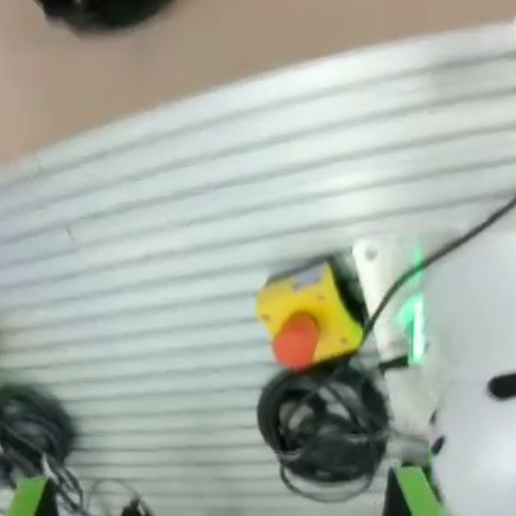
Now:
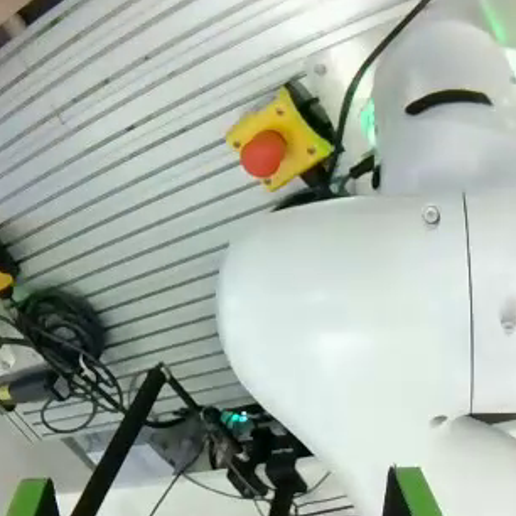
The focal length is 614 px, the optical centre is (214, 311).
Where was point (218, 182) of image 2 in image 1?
[227, 331]
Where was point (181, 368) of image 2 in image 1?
[145, 485]
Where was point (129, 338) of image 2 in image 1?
[97, 447]
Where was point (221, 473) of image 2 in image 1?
out of view
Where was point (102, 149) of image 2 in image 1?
[107, 272]
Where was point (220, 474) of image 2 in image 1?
out of view
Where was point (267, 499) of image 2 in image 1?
out of view
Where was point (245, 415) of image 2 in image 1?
out of view
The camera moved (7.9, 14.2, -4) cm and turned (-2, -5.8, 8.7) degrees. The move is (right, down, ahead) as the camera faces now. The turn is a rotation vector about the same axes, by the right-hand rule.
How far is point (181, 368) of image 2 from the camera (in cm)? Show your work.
Match in image 1: (145, 485)
Lens distortion: too large to triangulate
Estimated depth ≈ 91.2 cm
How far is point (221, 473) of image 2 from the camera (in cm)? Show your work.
Match in image 1: out of view, so can't triangulate
Estimated depth ≈ 89.7 cm
